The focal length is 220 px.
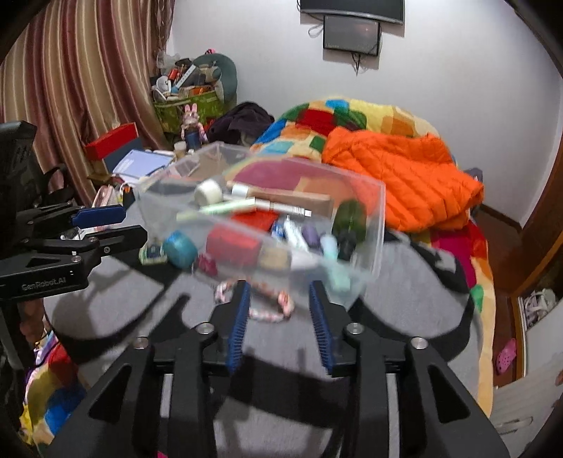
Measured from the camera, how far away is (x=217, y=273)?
224mm

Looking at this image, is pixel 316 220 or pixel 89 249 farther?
pixel 316 220

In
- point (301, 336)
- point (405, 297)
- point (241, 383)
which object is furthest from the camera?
point (405, 297)

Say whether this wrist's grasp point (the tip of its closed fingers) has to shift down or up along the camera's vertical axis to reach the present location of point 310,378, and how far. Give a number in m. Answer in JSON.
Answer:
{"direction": "down", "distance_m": 0.079}

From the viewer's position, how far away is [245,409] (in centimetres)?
12.3

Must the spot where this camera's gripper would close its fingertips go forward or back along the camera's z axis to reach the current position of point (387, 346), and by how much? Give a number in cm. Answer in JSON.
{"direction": "back", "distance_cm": 6.2}

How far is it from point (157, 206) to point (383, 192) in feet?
0.825

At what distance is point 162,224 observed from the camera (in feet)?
0.741

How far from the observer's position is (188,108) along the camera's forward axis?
1.037 meters

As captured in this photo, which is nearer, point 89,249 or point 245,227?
point 89,249

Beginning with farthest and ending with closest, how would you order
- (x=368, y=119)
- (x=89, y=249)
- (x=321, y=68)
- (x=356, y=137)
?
1. (x=321, y=68)
2. (x=368, y=119)
3. (x=356, y=137)
4. (x=89, y=249)

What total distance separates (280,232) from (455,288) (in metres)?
0.238

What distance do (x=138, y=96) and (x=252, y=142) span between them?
1289 mm

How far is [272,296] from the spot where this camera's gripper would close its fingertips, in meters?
0.067

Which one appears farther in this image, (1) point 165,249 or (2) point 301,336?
(1) point 165,249

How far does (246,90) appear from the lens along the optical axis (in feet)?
5.270

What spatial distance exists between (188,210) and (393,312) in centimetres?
22.4

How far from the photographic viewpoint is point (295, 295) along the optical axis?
189mm

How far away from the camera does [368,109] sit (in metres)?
0.736

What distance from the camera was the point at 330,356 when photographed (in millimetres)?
66

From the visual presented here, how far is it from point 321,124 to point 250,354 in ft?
2.654

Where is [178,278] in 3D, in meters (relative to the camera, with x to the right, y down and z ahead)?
(-0.106, 0.048, 0.215)

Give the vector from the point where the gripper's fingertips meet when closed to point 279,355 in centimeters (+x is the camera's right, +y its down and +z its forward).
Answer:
(0.1, 6.4, 3.2)

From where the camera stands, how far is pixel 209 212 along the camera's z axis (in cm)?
27.3

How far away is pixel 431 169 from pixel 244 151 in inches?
19.41

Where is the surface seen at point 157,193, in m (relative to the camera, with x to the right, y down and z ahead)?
(-0.148, -0.050, 0.238)

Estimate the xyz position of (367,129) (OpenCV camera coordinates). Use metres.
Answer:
(0.362, -0.417, 0.745)
